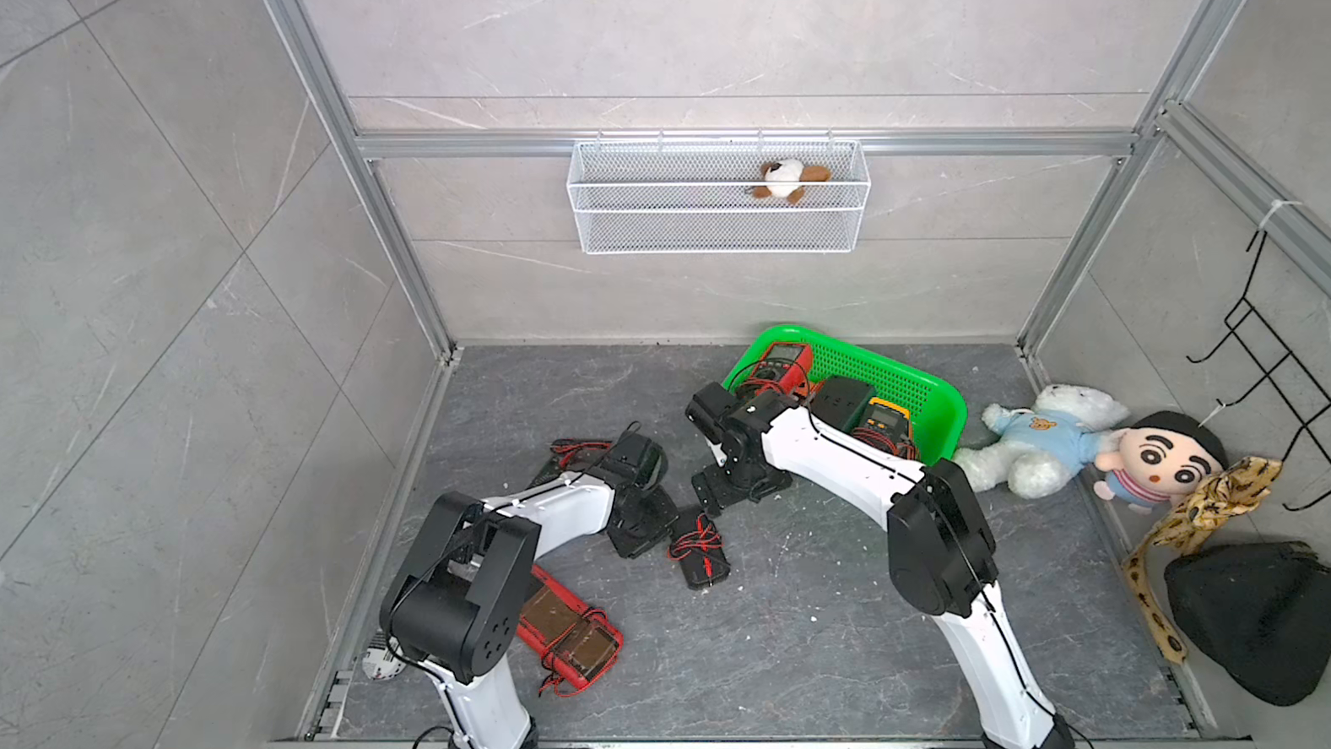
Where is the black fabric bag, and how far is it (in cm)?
(1272, 613), 67.1 cm
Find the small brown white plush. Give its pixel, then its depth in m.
(781, 178), 0.890 m
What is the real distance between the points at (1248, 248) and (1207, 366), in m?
0.17
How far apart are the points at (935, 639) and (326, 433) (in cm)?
92.2
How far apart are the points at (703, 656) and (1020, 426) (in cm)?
63.7
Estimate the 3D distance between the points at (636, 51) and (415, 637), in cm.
76.6
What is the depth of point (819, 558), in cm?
94.2
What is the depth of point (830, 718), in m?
0.80
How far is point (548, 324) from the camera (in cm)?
123.2
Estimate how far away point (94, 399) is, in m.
0.56
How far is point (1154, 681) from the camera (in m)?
0.83
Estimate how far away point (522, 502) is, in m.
0.56
